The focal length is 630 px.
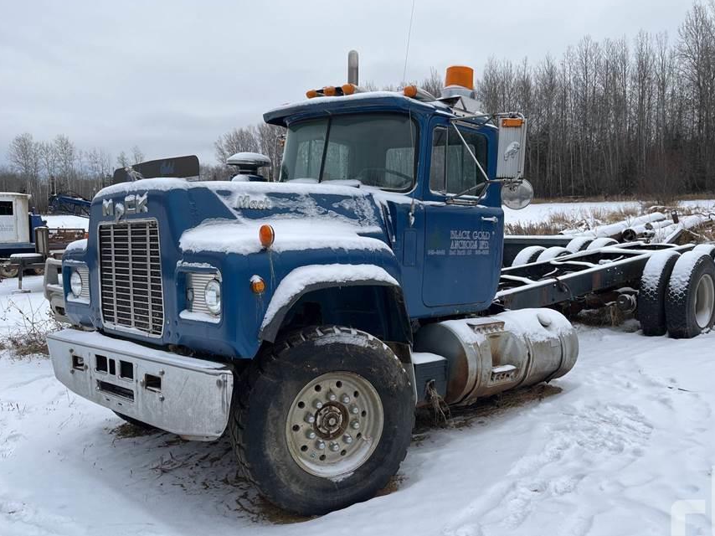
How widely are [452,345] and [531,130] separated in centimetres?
4886

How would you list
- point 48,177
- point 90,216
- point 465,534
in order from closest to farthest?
point 465,534, point 90,216, point 48,177

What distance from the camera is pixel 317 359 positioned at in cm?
362

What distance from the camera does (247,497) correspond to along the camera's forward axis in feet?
13.2

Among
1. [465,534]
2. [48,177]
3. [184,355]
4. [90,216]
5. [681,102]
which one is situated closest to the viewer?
[465,534]

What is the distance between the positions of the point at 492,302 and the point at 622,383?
1427 millimetres

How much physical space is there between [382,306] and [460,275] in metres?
1.08

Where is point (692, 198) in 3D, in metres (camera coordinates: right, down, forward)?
(17.24, -3.60, 31.62)

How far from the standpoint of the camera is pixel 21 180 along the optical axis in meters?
79.0

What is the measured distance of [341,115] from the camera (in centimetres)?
499

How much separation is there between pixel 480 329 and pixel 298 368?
2026 millimetres

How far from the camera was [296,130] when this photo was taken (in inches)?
210

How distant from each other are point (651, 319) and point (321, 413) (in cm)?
564

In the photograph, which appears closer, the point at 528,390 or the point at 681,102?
the point at 528,390

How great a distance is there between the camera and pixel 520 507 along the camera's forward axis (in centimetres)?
347

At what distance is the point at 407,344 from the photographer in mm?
4354

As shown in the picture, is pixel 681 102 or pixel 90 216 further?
pixel 681 102

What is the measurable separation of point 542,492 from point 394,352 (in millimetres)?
1332

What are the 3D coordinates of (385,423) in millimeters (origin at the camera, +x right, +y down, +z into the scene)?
(177, 978, 3909)

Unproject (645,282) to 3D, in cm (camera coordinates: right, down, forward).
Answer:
(366, 19, 782)

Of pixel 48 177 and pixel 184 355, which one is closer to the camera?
pixel 184 355

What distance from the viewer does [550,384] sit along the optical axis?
19.8 feet

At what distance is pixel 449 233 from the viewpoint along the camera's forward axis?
5.02 m
